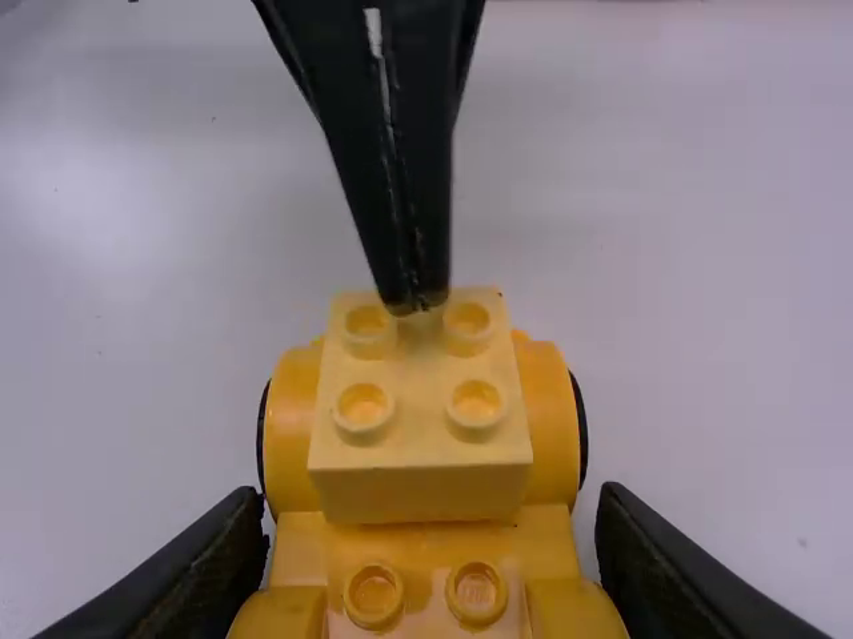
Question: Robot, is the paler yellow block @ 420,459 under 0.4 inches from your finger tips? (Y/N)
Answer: N

